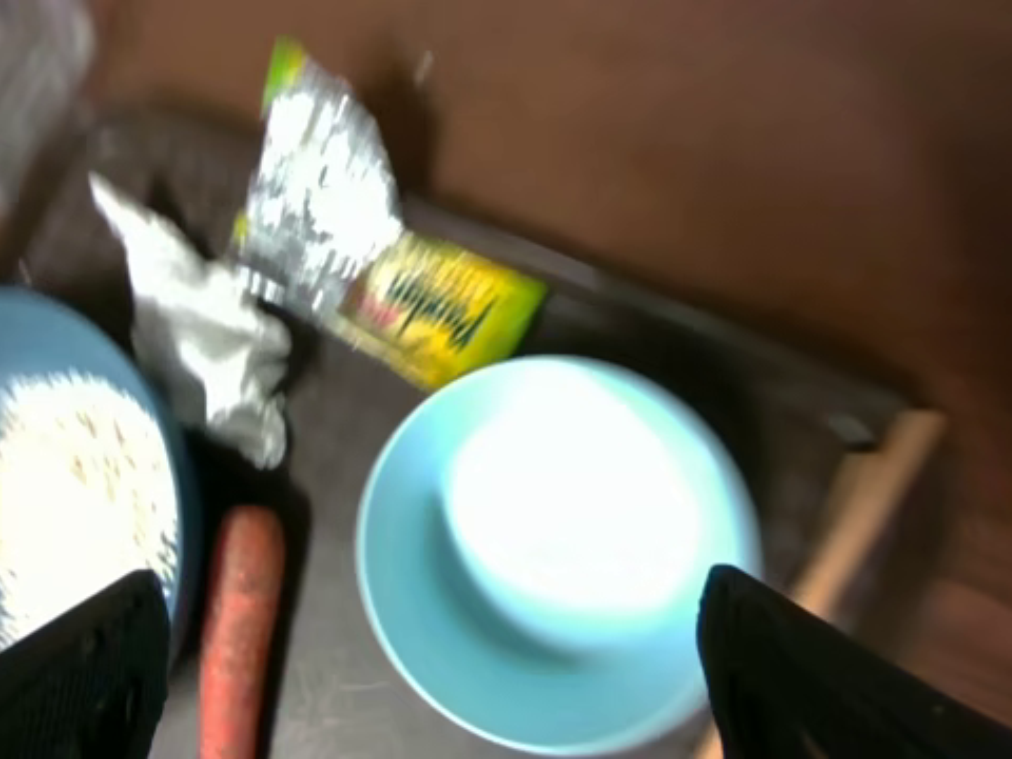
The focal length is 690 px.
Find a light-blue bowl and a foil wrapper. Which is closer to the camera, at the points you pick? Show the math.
Light-blue bowl: at (553, 698), depth ≈ 21.5 cm
Foil wrapper: at (323, 224), depth ≈ 27.7 cm
Depths: 21.5 < 27.7
Closer: light-blue bowl
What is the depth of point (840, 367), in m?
0.24
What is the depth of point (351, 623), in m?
0.27
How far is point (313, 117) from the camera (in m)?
0.26
